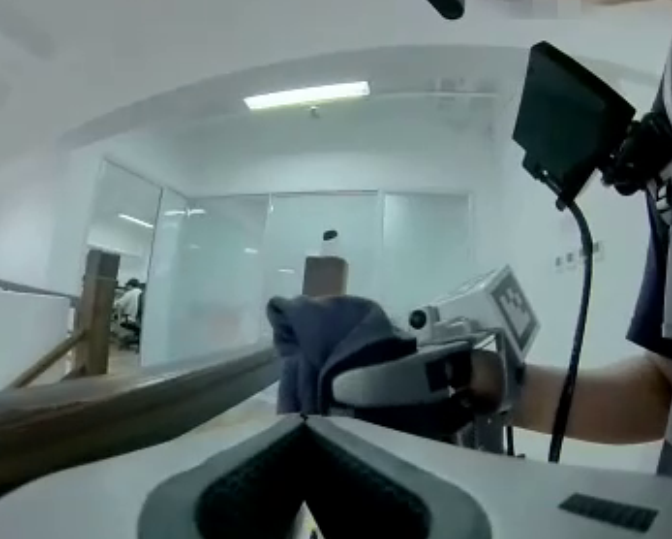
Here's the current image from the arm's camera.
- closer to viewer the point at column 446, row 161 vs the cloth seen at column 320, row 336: the cloth seen at column 320, row 336
